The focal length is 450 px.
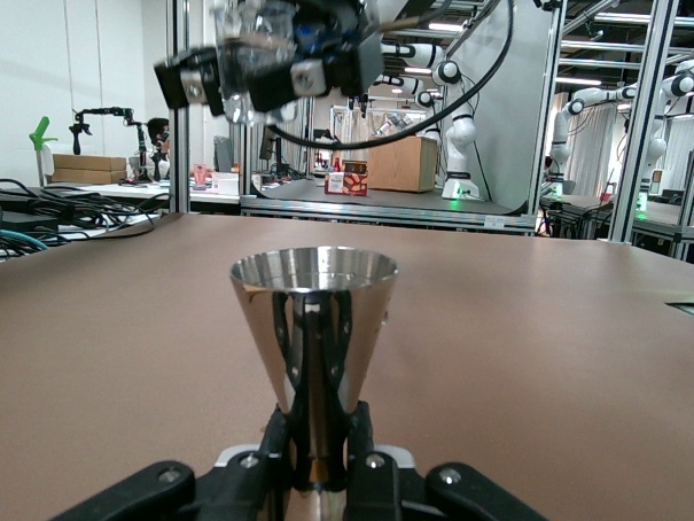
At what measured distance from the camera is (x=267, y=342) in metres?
0.119

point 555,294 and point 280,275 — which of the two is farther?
point 555,294

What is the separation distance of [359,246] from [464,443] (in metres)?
0.655

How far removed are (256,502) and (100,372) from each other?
28.4 centimetres

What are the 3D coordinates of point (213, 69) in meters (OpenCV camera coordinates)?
(-0.100, -0.143, 0.332)

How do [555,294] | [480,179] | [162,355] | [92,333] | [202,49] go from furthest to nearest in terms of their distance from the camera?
[480,179], [555,294], [92,333], [162,355], [202,49]

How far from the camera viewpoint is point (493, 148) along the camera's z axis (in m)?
2.309

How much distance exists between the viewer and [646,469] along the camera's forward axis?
25.6cm

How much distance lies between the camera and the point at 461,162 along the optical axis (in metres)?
2.411

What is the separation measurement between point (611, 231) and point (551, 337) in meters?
0.905

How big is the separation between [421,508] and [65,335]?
39.0cm

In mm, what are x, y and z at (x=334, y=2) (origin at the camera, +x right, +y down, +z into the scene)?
(-9, -176, 302)

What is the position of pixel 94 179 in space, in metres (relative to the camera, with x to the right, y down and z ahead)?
(-1.253, -0.402, 2.199)

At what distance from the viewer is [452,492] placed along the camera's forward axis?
0.103 metres

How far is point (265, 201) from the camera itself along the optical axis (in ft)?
5.793

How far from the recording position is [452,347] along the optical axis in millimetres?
420

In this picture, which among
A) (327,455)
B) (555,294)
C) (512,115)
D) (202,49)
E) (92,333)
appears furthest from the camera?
(512,115)

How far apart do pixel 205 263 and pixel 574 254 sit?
0.774m

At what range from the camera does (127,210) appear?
1.067m

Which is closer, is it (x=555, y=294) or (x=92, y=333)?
(x=92, y=333)

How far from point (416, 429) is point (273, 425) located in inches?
6.58

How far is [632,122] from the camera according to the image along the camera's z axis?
111.2 cm
